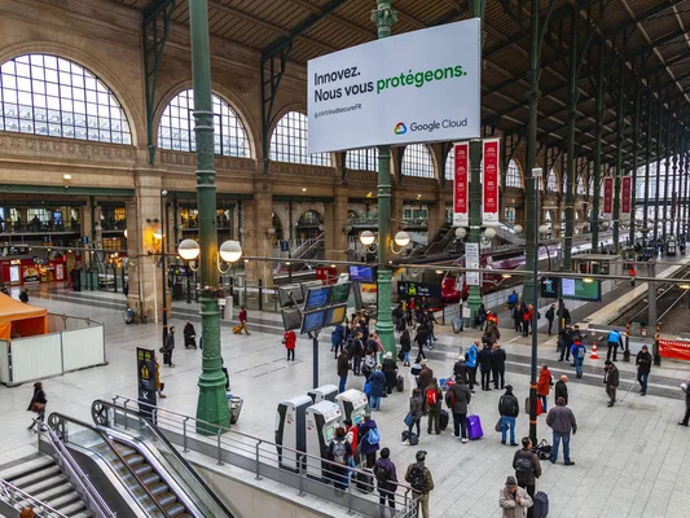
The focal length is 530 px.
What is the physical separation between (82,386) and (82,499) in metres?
6.23

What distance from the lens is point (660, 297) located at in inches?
1559

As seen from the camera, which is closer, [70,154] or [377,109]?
[377,109]

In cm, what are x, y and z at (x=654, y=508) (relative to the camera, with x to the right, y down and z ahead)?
(526, 424, 898)

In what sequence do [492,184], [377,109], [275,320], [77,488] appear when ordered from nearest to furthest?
[77,488] → [377,109] → [492,184] → [275,320]

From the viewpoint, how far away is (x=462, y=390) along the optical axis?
11.8m

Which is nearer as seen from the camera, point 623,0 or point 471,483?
point 471,483

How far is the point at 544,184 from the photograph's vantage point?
66032mm

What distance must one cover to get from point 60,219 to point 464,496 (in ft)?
149

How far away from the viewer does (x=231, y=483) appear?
9766 millimetres

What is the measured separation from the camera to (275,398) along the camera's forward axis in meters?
14.7

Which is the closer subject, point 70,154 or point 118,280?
point 70,154

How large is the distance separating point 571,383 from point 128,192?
21734mm

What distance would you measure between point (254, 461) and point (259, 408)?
3.89 m

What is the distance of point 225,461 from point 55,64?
69.8ft

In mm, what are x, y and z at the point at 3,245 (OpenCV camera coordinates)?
(-15140, -603, 23510)

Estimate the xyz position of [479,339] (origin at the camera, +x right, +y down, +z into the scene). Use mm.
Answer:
(5641, 3388, 22151)

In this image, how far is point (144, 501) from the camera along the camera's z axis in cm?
994

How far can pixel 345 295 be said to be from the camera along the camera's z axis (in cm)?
1385

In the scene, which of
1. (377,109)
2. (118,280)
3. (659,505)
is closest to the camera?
(659,505)

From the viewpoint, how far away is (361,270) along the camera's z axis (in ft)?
78.5

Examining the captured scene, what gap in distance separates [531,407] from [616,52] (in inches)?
1416

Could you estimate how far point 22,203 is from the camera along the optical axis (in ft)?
121
